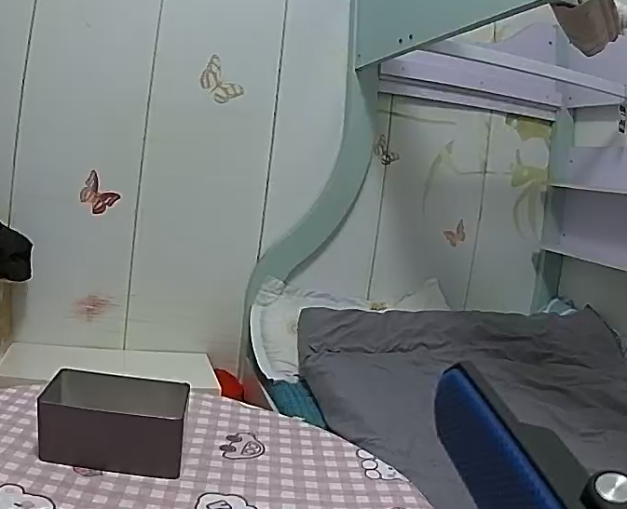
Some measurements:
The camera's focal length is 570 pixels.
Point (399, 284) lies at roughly 1.98 m from the camera.
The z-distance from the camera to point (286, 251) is 1.83 m.
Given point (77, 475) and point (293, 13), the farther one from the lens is point (293, 13).
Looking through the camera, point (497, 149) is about 2.02 m away.
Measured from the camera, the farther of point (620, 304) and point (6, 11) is point (620, 304).
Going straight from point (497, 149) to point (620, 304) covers 0.72 m.
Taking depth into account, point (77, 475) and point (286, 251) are 1.36 m apart.
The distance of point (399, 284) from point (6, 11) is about 1.56 m.
